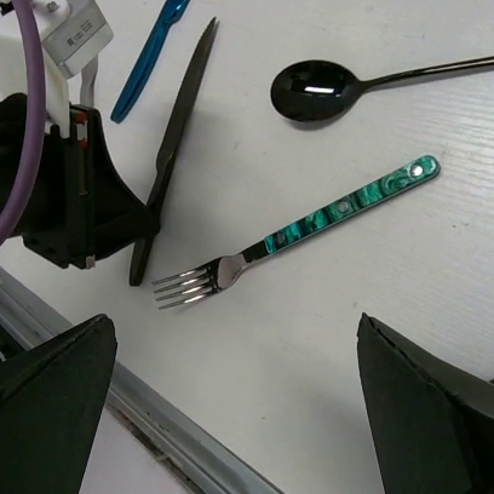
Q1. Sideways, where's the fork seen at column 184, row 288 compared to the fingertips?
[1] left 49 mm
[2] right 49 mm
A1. 1

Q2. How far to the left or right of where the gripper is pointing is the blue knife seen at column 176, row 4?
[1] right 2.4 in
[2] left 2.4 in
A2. 2

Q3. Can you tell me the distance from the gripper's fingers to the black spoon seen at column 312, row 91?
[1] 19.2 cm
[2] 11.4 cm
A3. 1

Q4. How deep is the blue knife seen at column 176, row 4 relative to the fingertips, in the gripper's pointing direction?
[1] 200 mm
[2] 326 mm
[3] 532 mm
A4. 2

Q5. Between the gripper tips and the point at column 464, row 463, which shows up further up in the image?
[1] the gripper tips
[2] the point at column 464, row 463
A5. 1

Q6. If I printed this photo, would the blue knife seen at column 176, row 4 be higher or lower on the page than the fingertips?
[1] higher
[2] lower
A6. 1

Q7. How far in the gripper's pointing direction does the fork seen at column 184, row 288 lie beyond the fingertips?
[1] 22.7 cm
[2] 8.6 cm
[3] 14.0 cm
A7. 3

